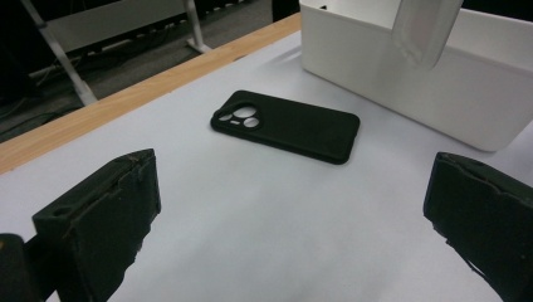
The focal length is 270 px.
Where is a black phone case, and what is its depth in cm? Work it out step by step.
Position in the image: (309, 130)
Endpoints: (223, 106), (352, 141)
Span in pixels = √((352 − 223)² + (141 − 106)²) = 134 px
Physical span ≈ 15.6 cm
Distance from the camera = focal length × physical span / span in pixels = 270 × 15.6 / 134 = 31.4 cm
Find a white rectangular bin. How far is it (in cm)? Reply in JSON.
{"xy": [467, 97], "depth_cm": 25.4}
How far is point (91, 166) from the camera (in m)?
0.291
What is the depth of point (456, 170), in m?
0.078
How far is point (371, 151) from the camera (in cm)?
28.6
